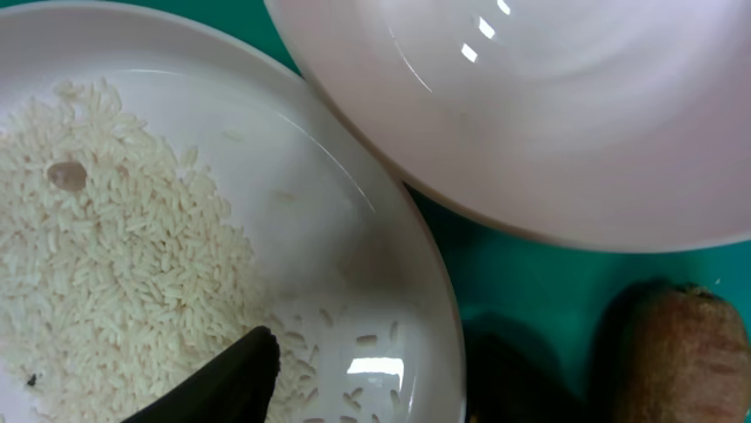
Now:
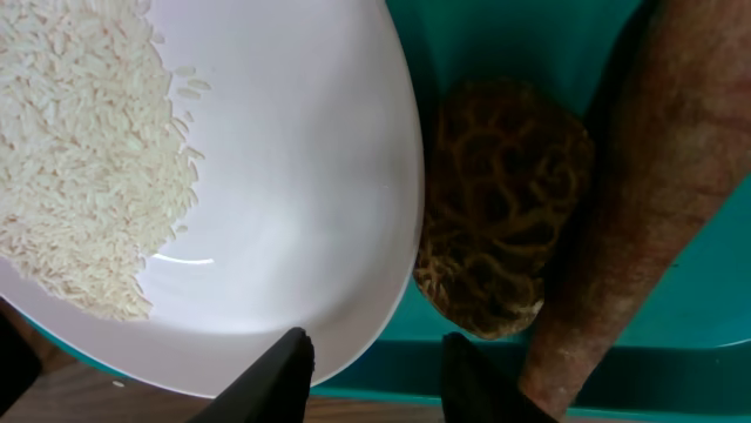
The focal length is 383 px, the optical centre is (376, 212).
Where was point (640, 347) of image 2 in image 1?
out of view
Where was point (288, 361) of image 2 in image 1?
on the gripper
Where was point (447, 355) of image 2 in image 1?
on the gripper
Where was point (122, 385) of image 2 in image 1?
out of view
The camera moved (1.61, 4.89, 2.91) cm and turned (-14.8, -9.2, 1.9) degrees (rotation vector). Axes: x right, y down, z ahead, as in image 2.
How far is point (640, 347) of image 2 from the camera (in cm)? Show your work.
In image 1: out of view, so can't triangulate
Estimated depth ~ 11.6 cm
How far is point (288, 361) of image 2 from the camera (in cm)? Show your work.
In image 1: it moves with the camera, so can't triangulate
Estimated depth ~ 7.5 cm
